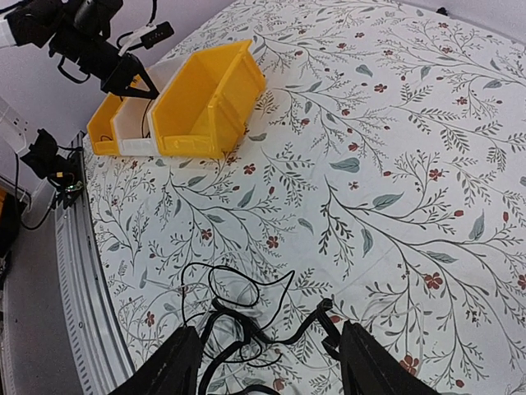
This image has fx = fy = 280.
Give me the side offset to the table cover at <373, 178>, measured from the fingertips. 112mm right.
Across and up/down, how far is the yellow bin at <200, 115> from where the TCP is pointing? Just 106mm left and 18mm up.
How far is the yellow bin at <200, 115> beyond where the jaws currently end, along the gripper axis? Close to 398mm.
